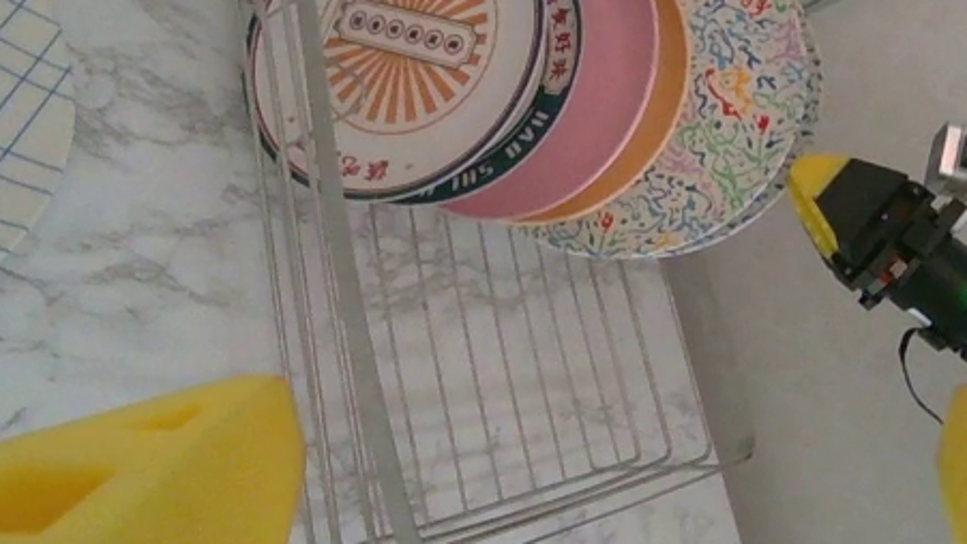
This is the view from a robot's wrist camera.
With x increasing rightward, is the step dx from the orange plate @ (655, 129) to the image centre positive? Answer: No.
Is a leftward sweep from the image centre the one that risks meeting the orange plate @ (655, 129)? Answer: No.
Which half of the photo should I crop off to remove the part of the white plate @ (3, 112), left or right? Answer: Left.
